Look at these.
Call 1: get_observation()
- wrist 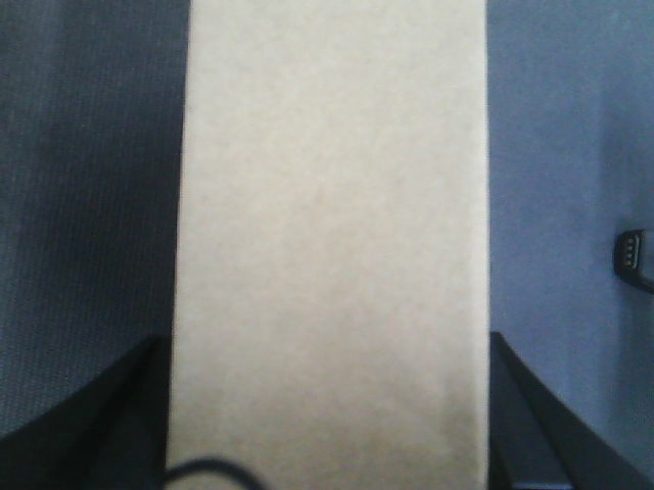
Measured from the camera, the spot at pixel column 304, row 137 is 81 millimeters away.
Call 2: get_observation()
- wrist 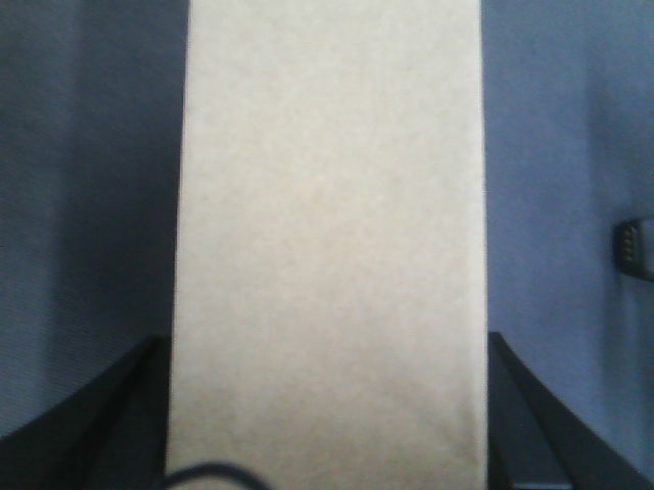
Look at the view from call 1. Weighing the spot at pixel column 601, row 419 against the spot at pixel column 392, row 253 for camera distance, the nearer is the spot at pixel column 392, row 253.
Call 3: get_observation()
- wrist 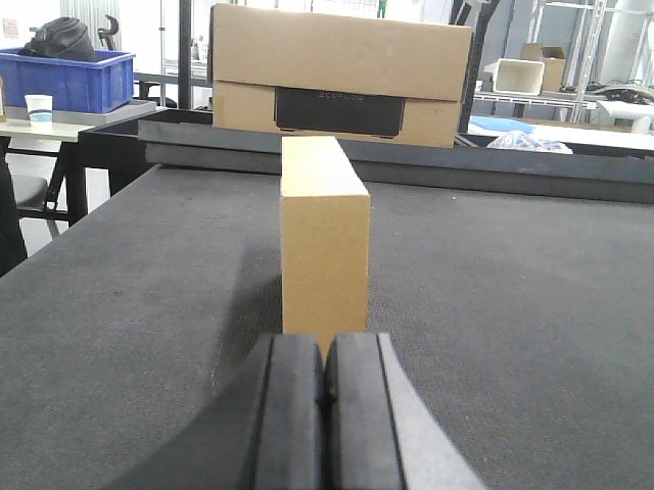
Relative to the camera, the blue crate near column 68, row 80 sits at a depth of 1533 millimeters.
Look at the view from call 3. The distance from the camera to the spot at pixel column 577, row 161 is 971 millimeters.
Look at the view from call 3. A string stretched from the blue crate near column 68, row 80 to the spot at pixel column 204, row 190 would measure 962 millimeters.
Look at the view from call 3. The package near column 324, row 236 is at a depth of 315 millimeters.
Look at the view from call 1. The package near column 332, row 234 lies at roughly 78 millimeters from the camera.
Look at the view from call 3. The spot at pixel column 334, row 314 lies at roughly 333 millimeters from the camera.
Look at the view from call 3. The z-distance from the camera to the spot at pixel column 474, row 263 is 637 millimeters.
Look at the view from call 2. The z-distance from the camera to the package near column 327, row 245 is 83 millimeters.
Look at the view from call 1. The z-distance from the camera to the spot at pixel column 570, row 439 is 71 millimeters.
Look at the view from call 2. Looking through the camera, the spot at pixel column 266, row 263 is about 83 millimeters away.
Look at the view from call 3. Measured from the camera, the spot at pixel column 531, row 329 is 489 millimeters away.
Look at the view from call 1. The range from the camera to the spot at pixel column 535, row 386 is 84 millimeters.
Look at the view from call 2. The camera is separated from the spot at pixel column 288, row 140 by 87 millimeters.
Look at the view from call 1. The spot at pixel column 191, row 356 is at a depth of 76 millimeters.
